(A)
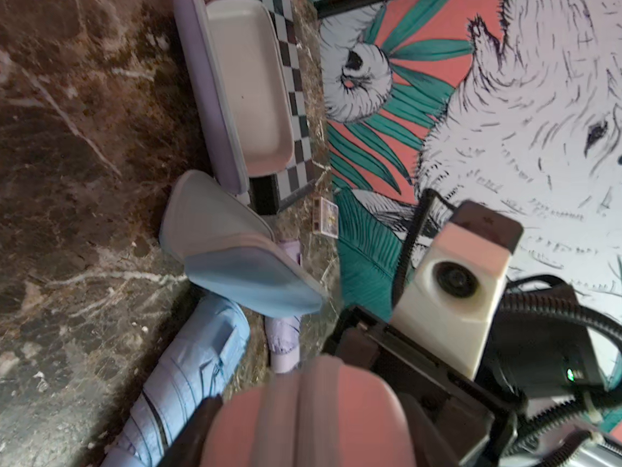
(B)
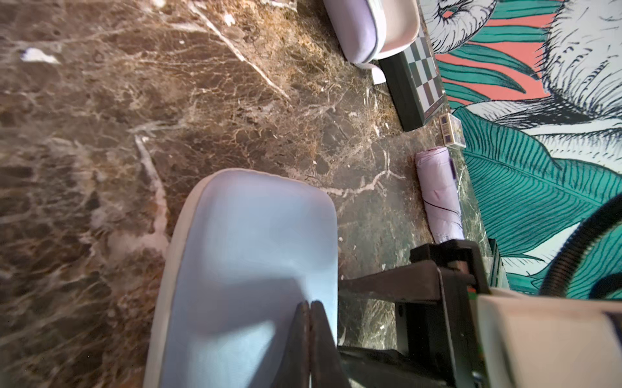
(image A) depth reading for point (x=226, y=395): 15.7 inches
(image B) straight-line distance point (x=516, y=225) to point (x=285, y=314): 29.4 inches
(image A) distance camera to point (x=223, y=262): 10.9 inches
